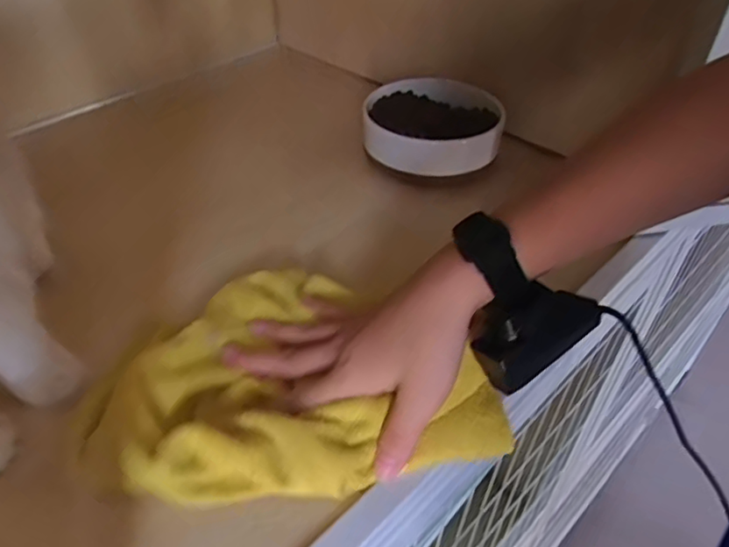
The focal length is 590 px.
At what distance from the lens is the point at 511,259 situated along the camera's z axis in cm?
31.6

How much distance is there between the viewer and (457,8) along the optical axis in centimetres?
61.2

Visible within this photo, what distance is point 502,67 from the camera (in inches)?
25.66

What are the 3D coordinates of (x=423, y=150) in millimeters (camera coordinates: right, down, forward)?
(54, -112, 543)

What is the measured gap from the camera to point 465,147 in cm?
55.5

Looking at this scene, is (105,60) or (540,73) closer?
(540,73)

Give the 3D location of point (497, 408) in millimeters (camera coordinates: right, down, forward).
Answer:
(78, 80, 353)

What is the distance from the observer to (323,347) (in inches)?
14.62

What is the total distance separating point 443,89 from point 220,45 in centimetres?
30.5

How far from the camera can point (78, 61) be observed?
70.3 cm

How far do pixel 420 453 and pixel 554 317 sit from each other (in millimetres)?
106

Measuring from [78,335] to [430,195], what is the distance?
337mm

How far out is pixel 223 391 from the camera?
366mm

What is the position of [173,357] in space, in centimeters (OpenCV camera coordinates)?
(-12.2, 5.3, 37.1)

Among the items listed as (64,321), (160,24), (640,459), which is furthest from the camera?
(640,459)

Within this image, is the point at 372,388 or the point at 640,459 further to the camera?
the point at 640,459

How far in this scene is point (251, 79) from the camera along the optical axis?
868mm

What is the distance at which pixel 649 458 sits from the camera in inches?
52.18

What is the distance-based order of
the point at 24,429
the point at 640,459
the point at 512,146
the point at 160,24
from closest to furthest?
the point at 24,429 → the point at 512,146 → the point at 160,24 → the point at 640,459

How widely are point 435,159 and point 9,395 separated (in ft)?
1.279

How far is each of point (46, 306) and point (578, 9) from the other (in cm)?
48.9

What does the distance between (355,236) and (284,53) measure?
431 millimetres

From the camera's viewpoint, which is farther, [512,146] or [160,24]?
[160,24]
